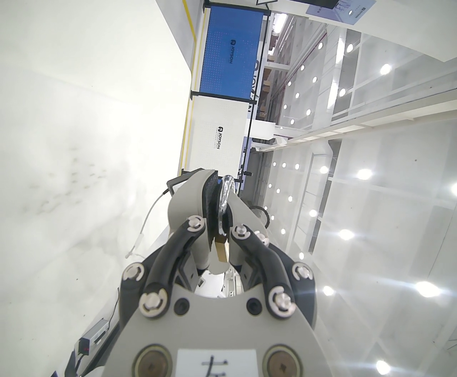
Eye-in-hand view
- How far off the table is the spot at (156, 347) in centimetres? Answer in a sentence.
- Measured up from the table, the spot at (156, 347) is at 16.9 centimetres.
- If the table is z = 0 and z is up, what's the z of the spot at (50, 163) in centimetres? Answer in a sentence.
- Relative to the table, the height of the spot at (50, 163) is 0.0 centimetres.
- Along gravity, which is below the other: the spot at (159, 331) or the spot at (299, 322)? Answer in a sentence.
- The one that's lower is the spot at (159, 331).
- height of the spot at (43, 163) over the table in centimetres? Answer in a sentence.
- The spot at (43, 163) is 0.0 centimetres above the table.
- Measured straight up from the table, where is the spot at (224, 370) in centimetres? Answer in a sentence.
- Relative to the table, the height of the spot at (224, 370) is 18.9 centimetres.
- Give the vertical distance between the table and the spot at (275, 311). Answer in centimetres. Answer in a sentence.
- Measured up from the table, the spot at (275, 311) is at 20.5 centimetres.
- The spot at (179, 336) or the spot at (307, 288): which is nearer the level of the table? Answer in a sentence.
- The one that's lower is the spot at (179, 336).
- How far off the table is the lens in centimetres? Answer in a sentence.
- The lens's height over the table is 17.8 centimetres.
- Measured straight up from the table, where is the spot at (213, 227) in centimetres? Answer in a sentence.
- Relative to the table, the height of the spot at (213, 227) is 17.8 centimetres.
